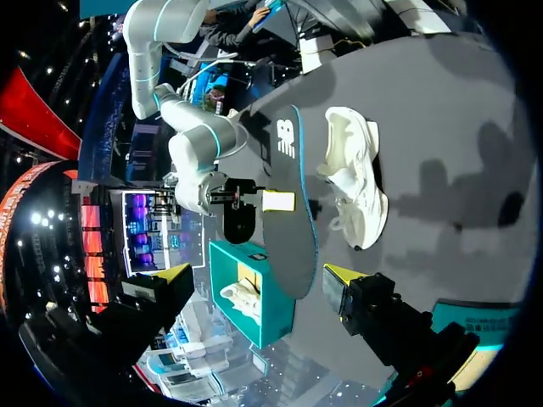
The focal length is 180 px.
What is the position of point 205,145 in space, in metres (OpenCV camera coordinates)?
(-0.137, -0.132, 0.383)

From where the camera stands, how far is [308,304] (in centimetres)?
47.3

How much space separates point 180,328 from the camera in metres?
3.84

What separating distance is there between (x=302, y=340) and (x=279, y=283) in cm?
44.6

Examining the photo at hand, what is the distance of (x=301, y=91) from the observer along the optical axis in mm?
490

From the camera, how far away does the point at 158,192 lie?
5419mm

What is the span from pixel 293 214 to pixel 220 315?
410.5 cm

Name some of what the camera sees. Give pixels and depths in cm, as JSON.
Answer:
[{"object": "insole", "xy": [288, 215], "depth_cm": 22.2}]

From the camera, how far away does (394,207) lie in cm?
29.9

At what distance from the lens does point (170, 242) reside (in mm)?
5197

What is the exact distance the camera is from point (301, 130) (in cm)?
20.1

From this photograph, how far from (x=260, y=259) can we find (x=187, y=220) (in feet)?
15.27

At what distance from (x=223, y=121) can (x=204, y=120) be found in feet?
0.16

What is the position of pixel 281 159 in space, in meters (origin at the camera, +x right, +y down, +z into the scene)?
(0.021, -0.057, 0.231)

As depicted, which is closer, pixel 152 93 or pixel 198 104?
pixel 152 93

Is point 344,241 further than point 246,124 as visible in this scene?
No

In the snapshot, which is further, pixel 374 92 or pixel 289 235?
pixel 374 92

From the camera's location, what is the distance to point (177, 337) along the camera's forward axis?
11.854 feet
